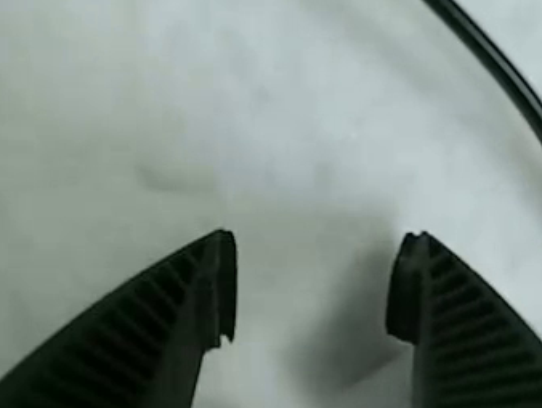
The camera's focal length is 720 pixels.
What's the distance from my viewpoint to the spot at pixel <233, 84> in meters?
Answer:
Approx. 0.133 m
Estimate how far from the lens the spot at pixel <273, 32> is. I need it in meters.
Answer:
Approx. 0.131 m
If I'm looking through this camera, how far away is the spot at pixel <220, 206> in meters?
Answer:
Approx. 0.136 m
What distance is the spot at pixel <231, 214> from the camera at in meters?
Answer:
Approx. 0.136 m
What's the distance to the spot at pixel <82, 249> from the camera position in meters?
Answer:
Approx. 0.139 m
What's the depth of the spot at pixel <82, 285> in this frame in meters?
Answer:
Approx. 0.140 m
